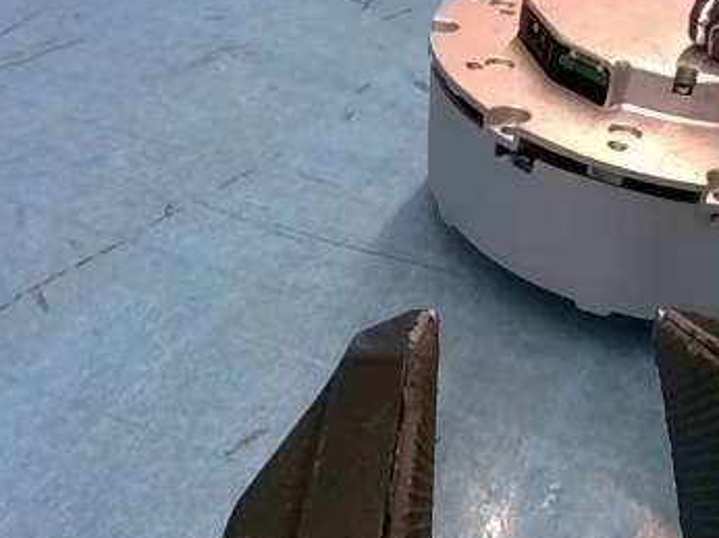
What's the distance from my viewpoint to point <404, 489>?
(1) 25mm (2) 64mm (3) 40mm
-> (2)
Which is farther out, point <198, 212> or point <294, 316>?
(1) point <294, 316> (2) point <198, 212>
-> (2)
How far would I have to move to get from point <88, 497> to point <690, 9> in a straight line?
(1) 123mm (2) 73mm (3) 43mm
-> (1)
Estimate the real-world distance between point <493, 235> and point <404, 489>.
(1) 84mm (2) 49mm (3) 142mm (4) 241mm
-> (1)
